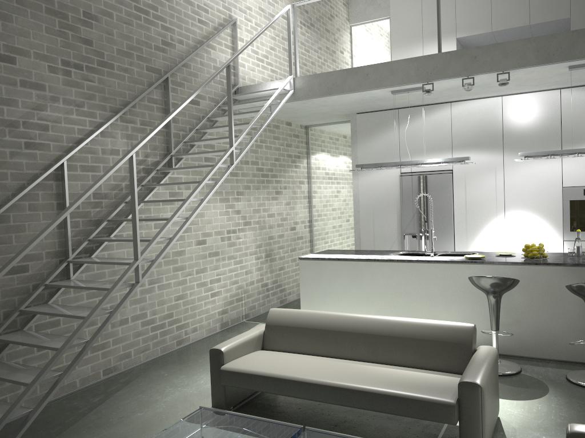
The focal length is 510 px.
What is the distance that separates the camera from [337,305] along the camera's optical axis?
6087 millimetres

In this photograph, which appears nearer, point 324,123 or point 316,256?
point 316,256

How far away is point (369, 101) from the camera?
6.92 metres

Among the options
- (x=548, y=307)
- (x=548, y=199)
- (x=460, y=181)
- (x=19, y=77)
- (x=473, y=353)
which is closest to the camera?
(x=473, y=353)

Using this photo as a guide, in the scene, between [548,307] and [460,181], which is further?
[460,181]

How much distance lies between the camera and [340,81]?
634 cm

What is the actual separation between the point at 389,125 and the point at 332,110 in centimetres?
89

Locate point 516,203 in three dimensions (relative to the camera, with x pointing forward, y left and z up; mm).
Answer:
(6834, -3017, 204)

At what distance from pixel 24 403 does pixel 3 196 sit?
1748 mm

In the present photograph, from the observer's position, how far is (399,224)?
7618 mm

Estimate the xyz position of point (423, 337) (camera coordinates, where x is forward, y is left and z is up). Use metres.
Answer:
(3.89, -1.01, -0.91)

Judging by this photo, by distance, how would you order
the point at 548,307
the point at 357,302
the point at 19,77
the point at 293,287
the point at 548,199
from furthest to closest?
1. the point at 293,287
2. the point at 548,199
3. the point at 357,302
4. the point at 548,307
5. the point at 19,77

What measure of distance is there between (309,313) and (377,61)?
771 cm

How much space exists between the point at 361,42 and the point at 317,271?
6546 mm

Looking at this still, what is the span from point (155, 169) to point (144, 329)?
5.73ft

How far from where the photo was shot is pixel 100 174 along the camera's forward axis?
197 inches

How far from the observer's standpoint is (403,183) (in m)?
7.52

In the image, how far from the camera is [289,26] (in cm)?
660

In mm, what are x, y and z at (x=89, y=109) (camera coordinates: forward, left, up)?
(4898, 1964, 1063)

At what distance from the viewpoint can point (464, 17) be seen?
9023 millimetres

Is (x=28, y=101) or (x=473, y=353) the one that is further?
(x=28, y=101)

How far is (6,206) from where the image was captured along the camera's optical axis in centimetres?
409

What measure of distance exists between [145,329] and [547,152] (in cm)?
477
